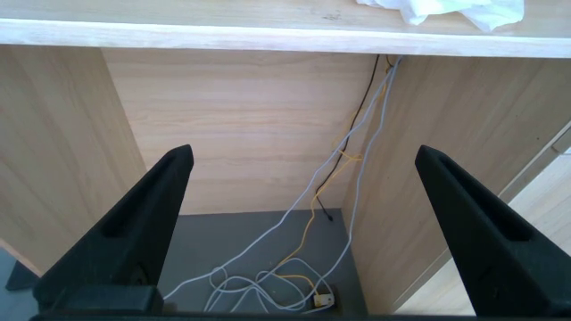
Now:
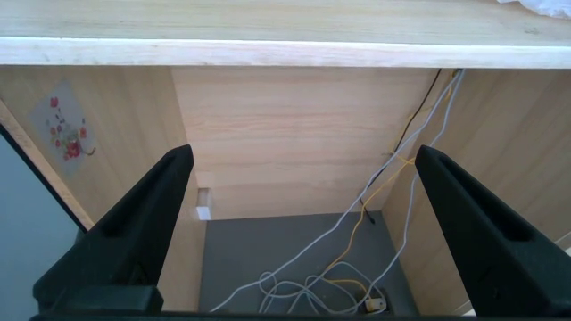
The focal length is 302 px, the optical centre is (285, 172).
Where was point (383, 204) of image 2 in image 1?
[342, 202]
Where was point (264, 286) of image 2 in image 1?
[214, 281]
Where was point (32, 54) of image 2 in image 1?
out of view
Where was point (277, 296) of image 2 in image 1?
[226, 291]
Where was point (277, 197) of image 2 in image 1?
[232, 192]
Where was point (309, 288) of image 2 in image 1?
[258, 283]
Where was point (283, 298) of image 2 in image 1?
[231, 292]
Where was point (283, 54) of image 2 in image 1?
[27, 27]
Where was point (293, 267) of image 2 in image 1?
[246, 261]
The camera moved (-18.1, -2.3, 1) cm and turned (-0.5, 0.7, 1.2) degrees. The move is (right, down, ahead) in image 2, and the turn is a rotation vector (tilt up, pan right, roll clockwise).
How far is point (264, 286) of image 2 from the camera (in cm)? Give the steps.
Match in image 1: (214, 281)
Lens distortion: small
With the camera's turn undone = (214, 281) rotated by (0.5, -0.7, -1.2) degrees = (213, 280)
Shift in x = 213 - 264 = -51 px
Pixels from centre = 213 - 285 = -72 px
Depth = (focal length * move right - pixels from centre * move ahead) / shift = (302 * (-18.1) - (-72) * 1) / (-51) = (-5466.2 - (-72)) / (-51) = -5394.2 / (-51) = 105.8 cm
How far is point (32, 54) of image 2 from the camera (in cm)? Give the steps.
Match in image 1: out of view, so can't triangulate
Depth ~ 18.1 cm
